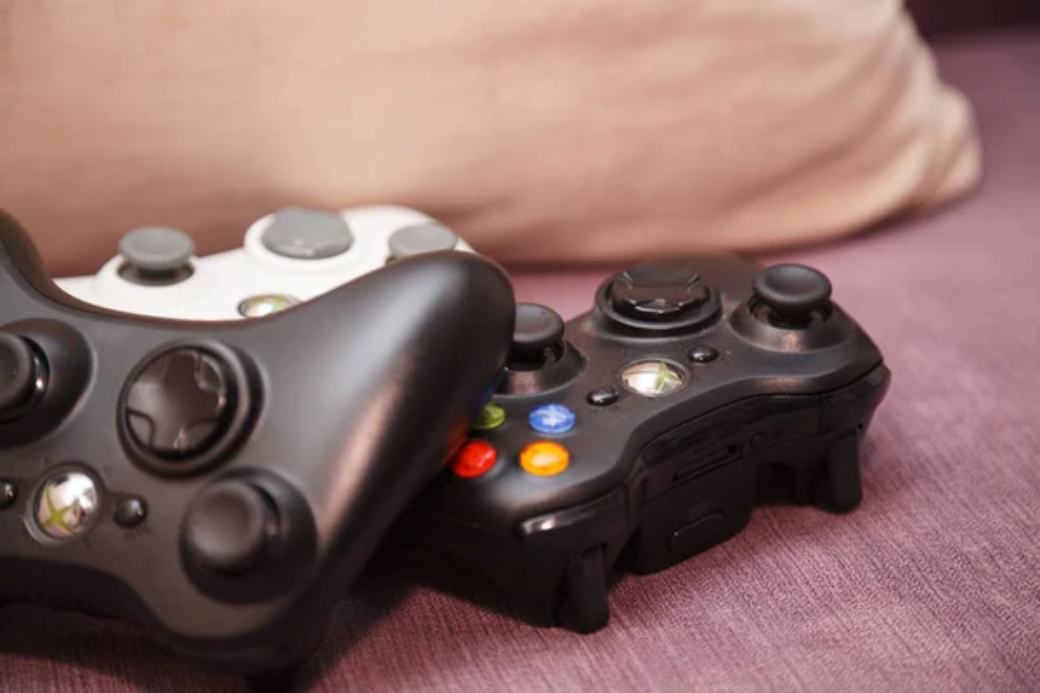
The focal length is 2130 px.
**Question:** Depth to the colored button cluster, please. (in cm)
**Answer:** 49.5 cm

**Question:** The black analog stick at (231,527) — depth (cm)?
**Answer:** 45.1 cm

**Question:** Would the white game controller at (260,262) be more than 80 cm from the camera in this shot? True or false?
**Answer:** False

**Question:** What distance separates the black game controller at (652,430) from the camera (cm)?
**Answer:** 50.4 cm

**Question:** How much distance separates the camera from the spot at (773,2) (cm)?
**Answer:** 61.4 cm

